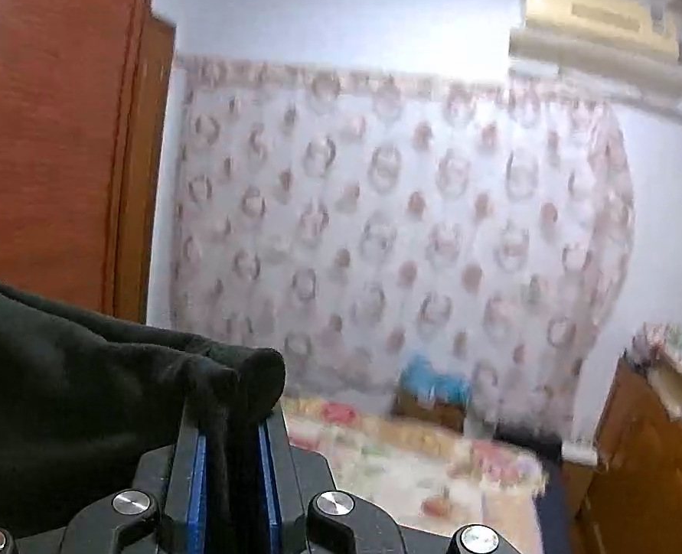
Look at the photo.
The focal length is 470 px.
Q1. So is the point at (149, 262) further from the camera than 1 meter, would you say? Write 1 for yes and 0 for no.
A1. 1

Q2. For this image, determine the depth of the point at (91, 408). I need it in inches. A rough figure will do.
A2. 6 inches

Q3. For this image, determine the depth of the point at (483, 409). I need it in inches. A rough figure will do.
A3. 78 inches

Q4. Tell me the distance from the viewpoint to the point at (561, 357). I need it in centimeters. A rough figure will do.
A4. 187 centimeters

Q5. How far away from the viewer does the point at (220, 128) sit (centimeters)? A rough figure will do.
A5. 220 centimeters

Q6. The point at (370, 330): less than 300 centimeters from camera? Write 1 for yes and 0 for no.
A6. 1

